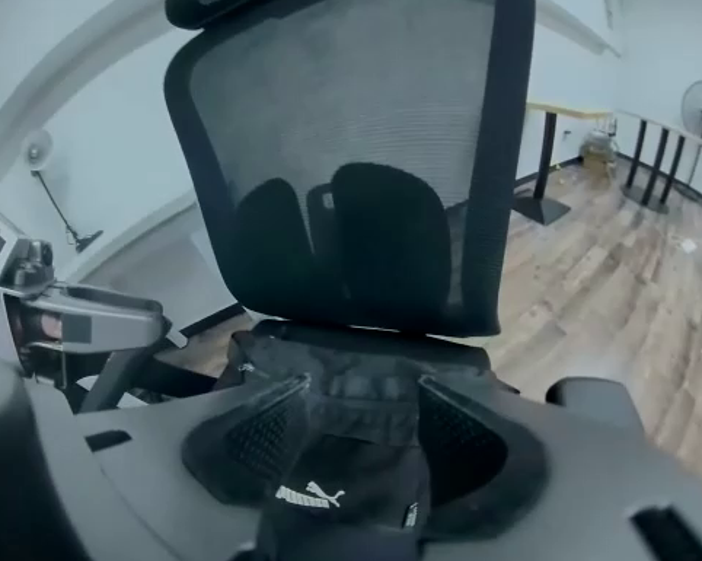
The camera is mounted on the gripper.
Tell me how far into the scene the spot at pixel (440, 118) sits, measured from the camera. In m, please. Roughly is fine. 0.17 m.
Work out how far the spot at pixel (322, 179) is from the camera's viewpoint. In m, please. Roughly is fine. 0.24 m.
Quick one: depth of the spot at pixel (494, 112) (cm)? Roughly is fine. 15 cm.
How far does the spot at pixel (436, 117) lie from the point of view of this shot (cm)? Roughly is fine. 17 cm.
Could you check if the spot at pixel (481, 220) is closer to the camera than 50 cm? Yes.
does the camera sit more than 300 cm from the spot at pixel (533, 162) No.
